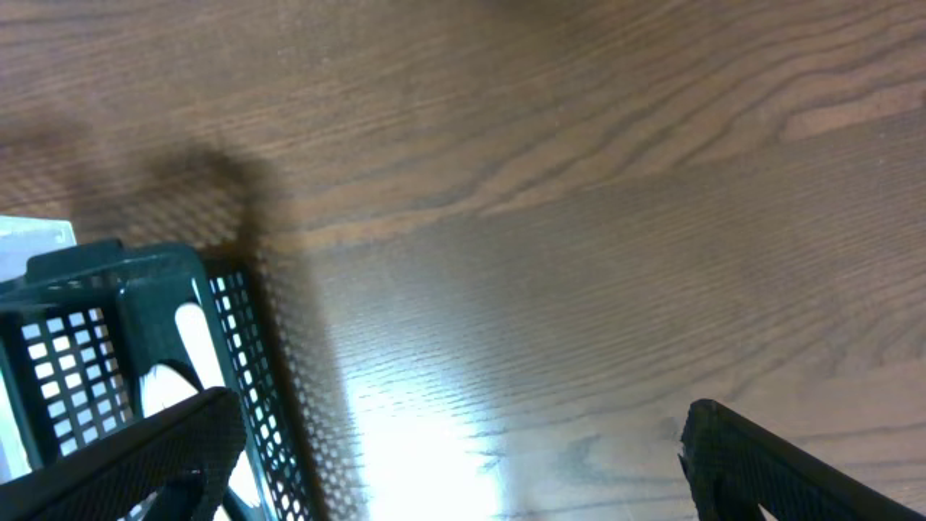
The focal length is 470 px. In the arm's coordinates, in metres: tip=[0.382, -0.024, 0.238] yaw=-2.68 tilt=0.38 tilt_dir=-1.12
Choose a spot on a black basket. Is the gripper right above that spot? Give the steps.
Black basket: at (88, 308)
Where the gripper would land: (458, 291)
Offset right in the image ≈ -0.252 m
Offset up in the image ≈ -0.011 m
Image right, in the arm's axes = (cos(yaw), sin(yaw)) = (cos(-2.68), sin(-2.68)) = (-0.895, -0.445)
Image up, in the arm's axes = (-sin(yaw), cos(yaw)) = (0.445, -0.895)
Move = offset right × image right + offset up × image up = -0.252 × (-0.895, -0.445) + (-0.011) × (0.445, -0.895) = (0.221, 0.122) m
Target = tip + move = (0.382, -0.024) + (0.221, 0.122) = (0.603, 0.098) m
Distance to move = √(0.221² + 0.122²) = 0.252 m
Lined up (within 0.02 m)? 0.252 ≥ 0.02, so no
